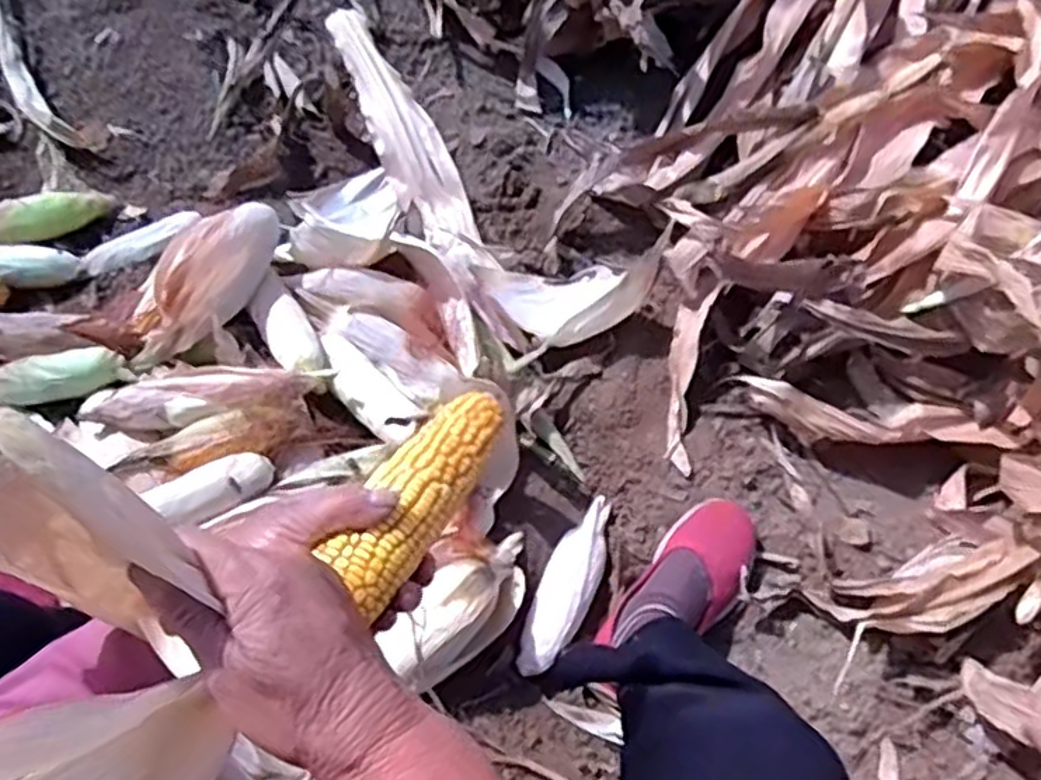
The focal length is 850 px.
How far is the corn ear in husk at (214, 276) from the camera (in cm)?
97.6
